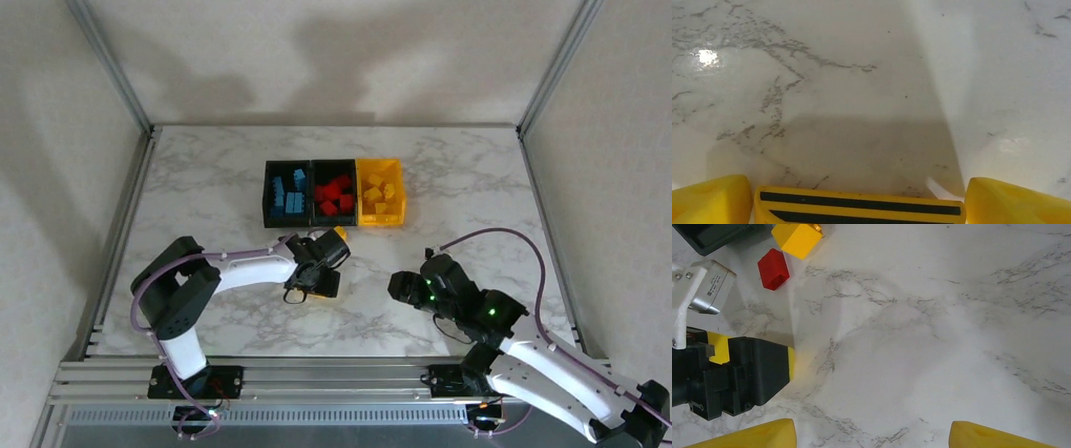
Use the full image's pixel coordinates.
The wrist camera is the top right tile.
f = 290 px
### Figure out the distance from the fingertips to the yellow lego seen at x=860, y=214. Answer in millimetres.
16

